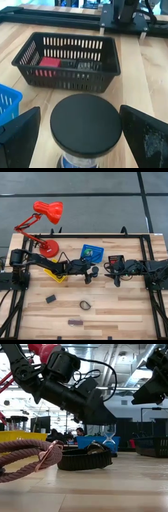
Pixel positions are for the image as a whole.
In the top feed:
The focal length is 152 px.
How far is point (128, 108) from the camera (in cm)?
10.1
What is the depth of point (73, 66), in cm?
29.4
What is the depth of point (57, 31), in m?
0.424
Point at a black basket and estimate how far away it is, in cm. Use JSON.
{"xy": [105, 76], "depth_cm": 21.1}
